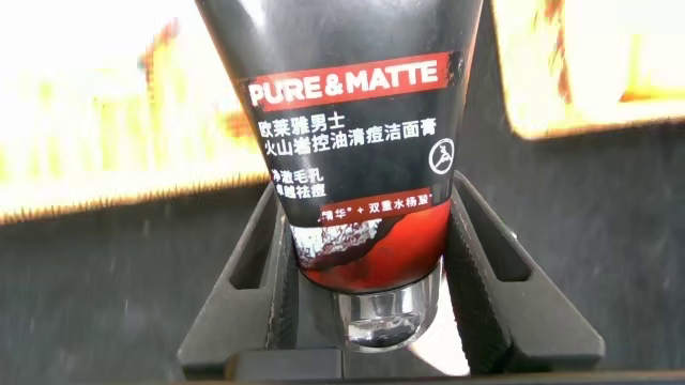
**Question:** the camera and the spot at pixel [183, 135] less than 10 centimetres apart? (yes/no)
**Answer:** no

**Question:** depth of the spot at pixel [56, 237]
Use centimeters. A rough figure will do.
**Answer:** 21

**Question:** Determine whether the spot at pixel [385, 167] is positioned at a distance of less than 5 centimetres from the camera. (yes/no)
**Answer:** no

